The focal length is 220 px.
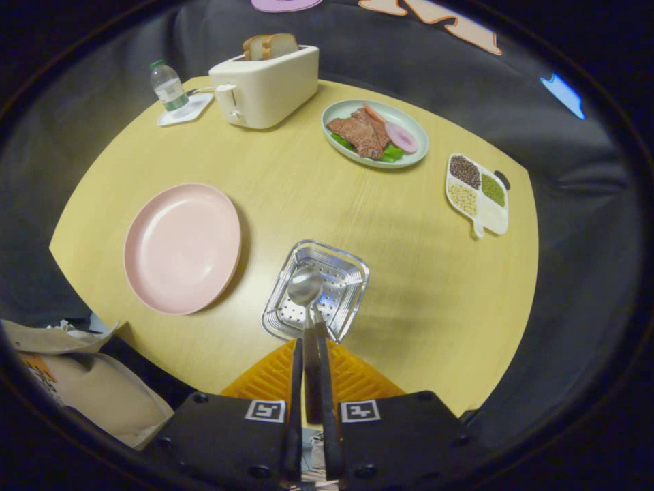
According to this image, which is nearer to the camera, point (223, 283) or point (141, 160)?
point (223, 283)

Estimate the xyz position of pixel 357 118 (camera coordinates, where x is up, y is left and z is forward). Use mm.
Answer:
(266, -59, 345)

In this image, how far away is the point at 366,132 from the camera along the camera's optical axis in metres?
0.32

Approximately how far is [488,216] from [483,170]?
0.403 feet

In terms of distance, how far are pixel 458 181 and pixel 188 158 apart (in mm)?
505

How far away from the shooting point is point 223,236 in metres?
0.29

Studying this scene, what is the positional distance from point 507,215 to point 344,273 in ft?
1.19

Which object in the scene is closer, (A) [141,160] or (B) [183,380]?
(B) [183,380]

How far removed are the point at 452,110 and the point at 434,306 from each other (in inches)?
22.80

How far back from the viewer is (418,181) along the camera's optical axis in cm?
35.1

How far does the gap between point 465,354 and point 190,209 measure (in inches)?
20.99

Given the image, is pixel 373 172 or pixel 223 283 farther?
pixel 373 172

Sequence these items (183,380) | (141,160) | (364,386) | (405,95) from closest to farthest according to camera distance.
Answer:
(364,386)
(183,380)
(141,160)
(405,95)

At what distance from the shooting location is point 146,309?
0.26 m

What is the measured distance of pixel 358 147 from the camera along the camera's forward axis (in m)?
0.31

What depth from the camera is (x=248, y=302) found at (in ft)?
0.92

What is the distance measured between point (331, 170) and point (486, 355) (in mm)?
472

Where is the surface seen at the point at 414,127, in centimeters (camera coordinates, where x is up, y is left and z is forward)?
(27.5, -17.9, 36.6)

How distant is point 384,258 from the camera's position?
0.31 m

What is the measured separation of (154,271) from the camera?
265mm

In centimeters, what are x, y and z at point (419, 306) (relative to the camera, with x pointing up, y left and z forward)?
(-10.2, -13.7, 29.9)

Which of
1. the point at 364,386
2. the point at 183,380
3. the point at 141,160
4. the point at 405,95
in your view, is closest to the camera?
the point at 364,386

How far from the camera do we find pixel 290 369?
0.319ft
